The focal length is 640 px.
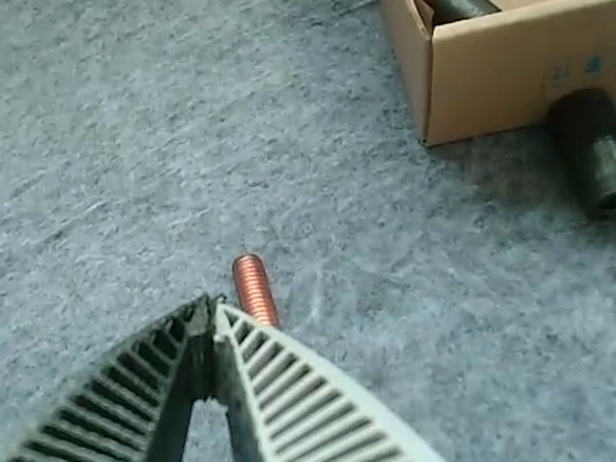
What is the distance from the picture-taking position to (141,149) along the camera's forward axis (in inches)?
9.08

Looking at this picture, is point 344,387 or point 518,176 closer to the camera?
point 344,387

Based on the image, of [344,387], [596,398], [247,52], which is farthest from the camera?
[247,52]

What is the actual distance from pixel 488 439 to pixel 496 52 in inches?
4.00

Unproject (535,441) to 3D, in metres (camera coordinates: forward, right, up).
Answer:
(0.171, 0.057, -0.053)

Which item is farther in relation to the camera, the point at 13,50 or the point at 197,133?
the point at 13,50

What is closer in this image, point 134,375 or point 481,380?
point 134,375

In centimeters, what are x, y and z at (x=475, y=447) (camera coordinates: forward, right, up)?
(17.2, 4.3, -5.6)

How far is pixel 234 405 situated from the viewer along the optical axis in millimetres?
109

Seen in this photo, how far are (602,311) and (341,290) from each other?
7.1cm

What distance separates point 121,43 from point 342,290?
0.14m

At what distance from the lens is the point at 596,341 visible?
18.0 cm

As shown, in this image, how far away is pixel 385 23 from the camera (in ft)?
0.78

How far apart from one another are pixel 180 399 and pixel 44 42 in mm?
208

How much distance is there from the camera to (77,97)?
0.25 m

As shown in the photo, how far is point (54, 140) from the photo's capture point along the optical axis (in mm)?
238

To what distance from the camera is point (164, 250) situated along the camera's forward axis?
0.691 feet

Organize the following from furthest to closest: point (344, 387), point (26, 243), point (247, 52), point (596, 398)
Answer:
point (247, 52), point (26, 243), point (596, 398), point (344, 387)

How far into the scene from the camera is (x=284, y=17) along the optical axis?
0.818 ft

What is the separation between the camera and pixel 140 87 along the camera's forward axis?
0.800 ft

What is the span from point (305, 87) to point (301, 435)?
0.528 feet

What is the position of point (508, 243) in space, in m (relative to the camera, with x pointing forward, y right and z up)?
(0.196, 0.059, -0.003)
